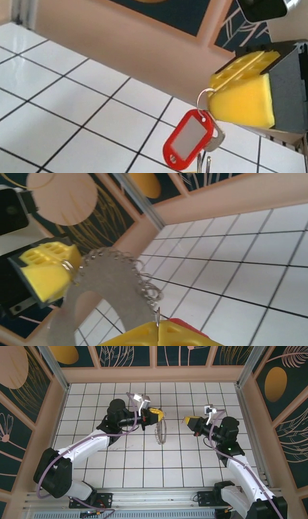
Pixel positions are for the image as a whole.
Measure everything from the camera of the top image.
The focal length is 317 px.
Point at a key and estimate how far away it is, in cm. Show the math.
Pixel: (186, 137)
Endpoints: (169, 167), (208, 113)
Apparent size = √((208 - 169)² + (167 - 113)²) = 67 px
Physical size ≈ 3.9 cm
Distance = focal length · physical size / apparent size = 317 · 3.9 / 67 = 18.5 cm
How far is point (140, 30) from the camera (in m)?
0.721
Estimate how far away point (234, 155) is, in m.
0.577
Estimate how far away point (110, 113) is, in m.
0.557
